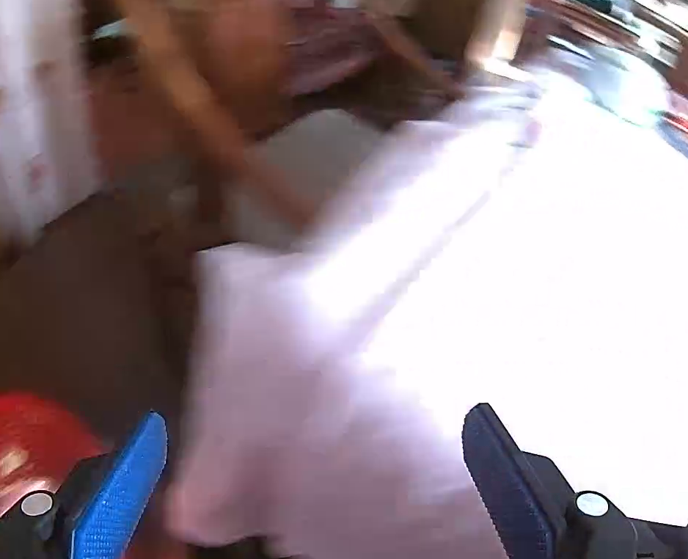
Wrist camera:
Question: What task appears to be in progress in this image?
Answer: Unclear; possibly moving the gripper near a cloth-covered table

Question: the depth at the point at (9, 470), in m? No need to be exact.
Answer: 0.33 meters

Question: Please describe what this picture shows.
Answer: The picture is a blurred view, framed by two gripper fingers, of a brightly lit surface covered with pale cloth, with wooden furniture beside it and a shiny red object at the lower left.

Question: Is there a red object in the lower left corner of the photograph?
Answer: Yes, a shiny red object is partly visible in the lower left corner.

